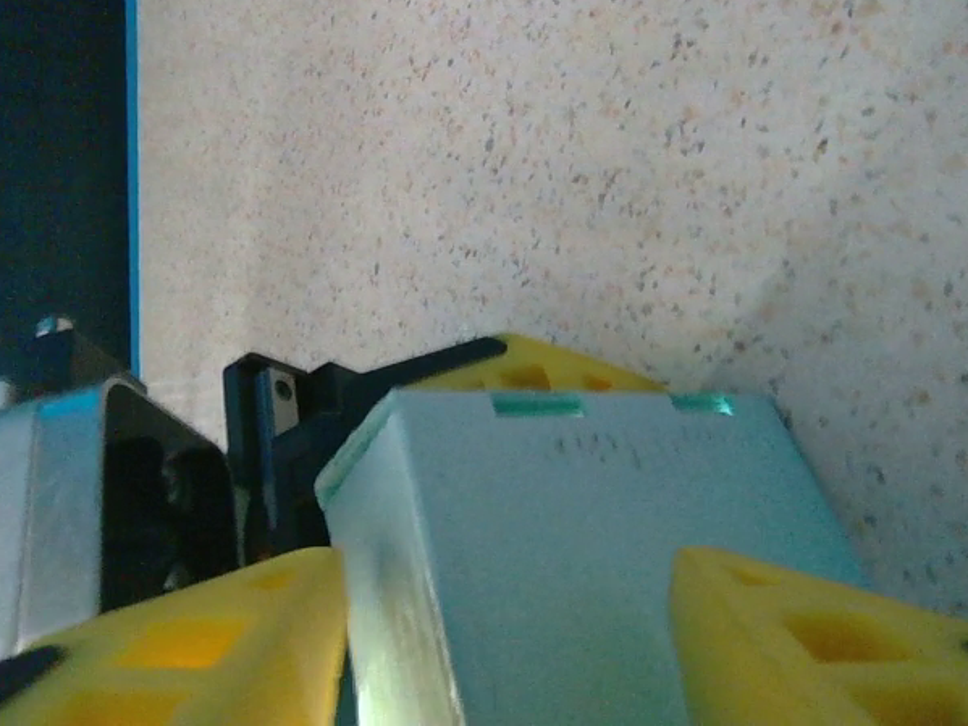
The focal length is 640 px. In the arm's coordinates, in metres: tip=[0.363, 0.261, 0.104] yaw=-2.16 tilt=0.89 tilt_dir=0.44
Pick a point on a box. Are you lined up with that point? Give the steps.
Box: at (577, 532)
Where the gripper would land if it went straight down: (507, 579)
Offset right in the image ≈ 0.002 m
Offset up in the image ≈ 0.004 m
Image right, in the arm's axes = (cos(yaw), sin(yaw)) = (cos(-2.16), sin(-2.16)) = (-0.556, -0.831)
Image up, in the arm's axes = (-sin(yaw), cos(yaw)) = (0.831, -0.556)
Move = offset right × image right + offset up × image up = 0.002 × (-0.556, -0.831) + 0.004 × (0.831, -0.556) = (0.002, -0.004) m
Target = tip + move = (0.363, 0.261) + (0.002, -0.004) = (0.365, 0.257) m
Length of the move = √(0.002² + (-0.004)²) = 0.004 m
Lined up (within 0.02 m)? 0.004 < 0.02, so yes
